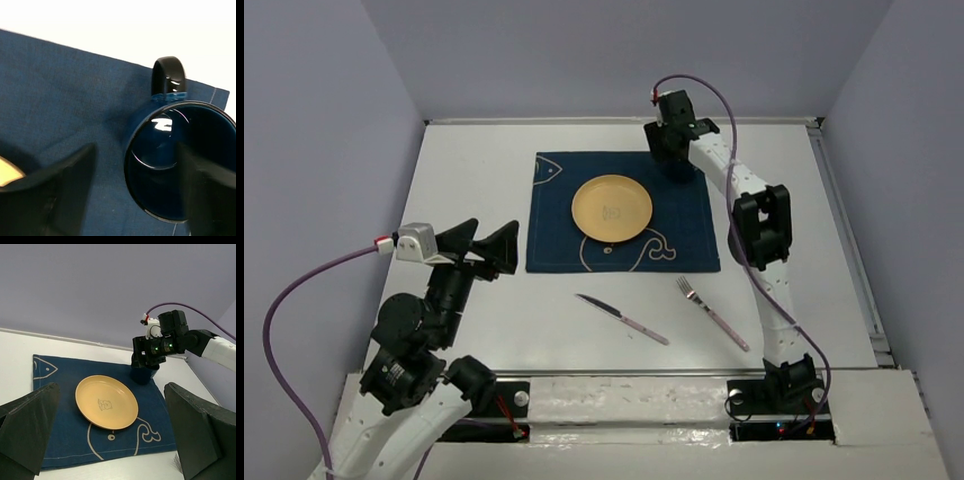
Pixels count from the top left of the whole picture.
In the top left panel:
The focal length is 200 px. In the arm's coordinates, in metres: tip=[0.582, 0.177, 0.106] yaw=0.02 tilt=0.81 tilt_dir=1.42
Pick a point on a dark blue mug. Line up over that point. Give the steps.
Dark blue mug: pixel (200, 128)
Where the gripper would land: (127, 132)
Error right in the picture ≈ 0.062 m
Error up in the picture ≈ 0.009 m
Picture right, in the arm's axes = (cos(yaw), sin(yaw)) = (cos(0.02), sin(0.02)) = (1.000, 0.020)
Picture up, in the arm's axes = (-sin(yaw), cos(yaw)) = (-0.020, 1.000)
Move = error right * picture right + error up * picture up = 0.062 * (1.000, 0.020) + 0.009 * (-0.020, 1.000) = (0.062, 0.010) m
Target = tip + move = (0.582, 0.177) + (0.062, 0.010) = (0.644, 0.187) m
Distance to move = sqrt(0.062^2 + 0.010^2) = 0.063 m
Lined up to begin with (within 0.02 m)? 0.063 >= 0.02, so no
